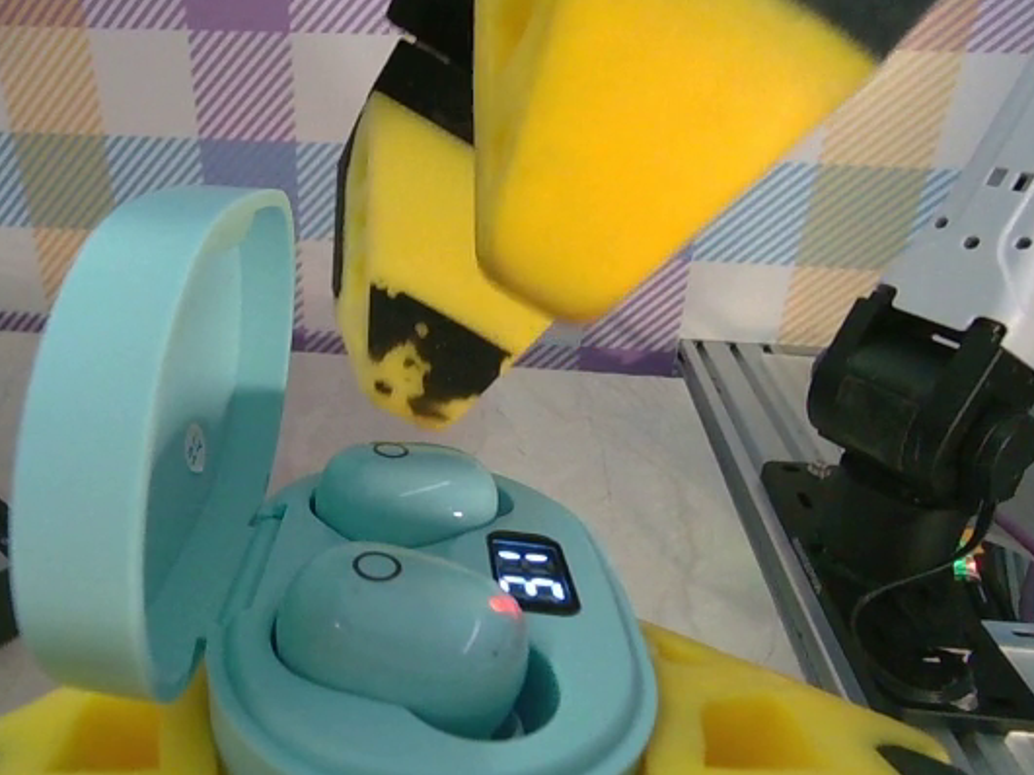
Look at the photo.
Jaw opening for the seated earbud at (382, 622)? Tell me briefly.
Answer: It measures about 1.3 cm.
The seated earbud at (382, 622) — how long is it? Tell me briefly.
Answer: Roughly 2.0 cm at its longest.
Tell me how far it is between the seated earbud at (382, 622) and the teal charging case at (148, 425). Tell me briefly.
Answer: Straight line: 2.4 cm.
